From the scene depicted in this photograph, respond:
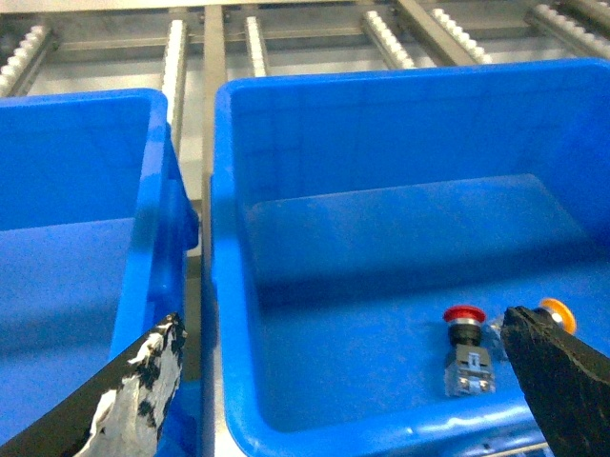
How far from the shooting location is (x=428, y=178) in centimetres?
50.0

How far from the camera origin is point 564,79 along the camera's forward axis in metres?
0.42

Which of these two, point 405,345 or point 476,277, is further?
point 476,277

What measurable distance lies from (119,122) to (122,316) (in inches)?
8.81

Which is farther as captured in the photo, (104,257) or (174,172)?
(104,257)

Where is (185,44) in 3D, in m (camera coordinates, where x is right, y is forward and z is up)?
(-0.271, 0.799, 0.410)

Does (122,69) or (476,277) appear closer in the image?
(476,277)

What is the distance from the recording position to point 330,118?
1.297 feet

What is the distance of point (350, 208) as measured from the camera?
1.566 feet

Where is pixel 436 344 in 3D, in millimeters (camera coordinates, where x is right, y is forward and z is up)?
(114, 374, -99)

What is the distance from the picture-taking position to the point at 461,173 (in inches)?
19.90

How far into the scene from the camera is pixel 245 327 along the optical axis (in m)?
0.20

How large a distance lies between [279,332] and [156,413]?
0.964 feet

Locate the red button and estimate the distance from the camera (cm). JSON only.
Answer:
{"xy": [465, 314], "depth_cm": 35.7}

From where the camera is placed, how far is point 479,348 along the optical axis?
1.089 feet

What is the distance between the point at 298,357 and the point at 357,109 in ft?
0.82

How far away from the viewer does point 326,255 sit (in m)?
0.44

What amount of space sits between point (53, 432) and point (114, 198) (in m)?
0.41
